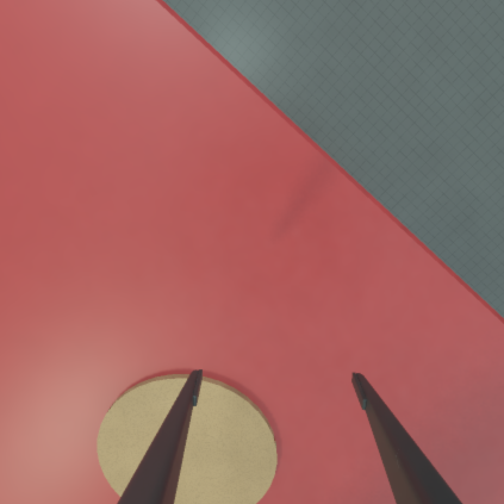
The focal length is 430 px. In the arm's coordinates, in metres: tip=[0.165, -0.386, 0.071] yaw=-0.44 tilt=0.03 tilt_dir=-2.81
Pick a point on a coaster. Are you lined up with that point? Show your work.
Coaster: at (213, 448)
Going straight down, the gripper lands at: (274, 321)
Error right in the picture: about -0.032 m
Error up in the picture: about -0.077 m
Picture right, in the arm's axes = (cos(yaw), sin(yaw)) = (cos(-0.44), sin(-0.44)) = (0.905, -0.426)
Picture up, in the arm's axes = (-sin(yaw), cos(yaw)) = (0.426, 0.905)
Move = error right * picture right + error up * picture up = -0.032 * (0.905, -0.426) + (-0.077) * (0.426, 0.905) = (-0.062, -0.056) m
Target = tip + move = (0.165, -0.386) + (-0.062, -0.056) = (0.103, -0.442) m
Distance to move = sqrt((-0.062)^2 + (-0.056)^2) = 0.084 m
Lined up (within 0.02 m)? 0.084 >= 0.02, so no
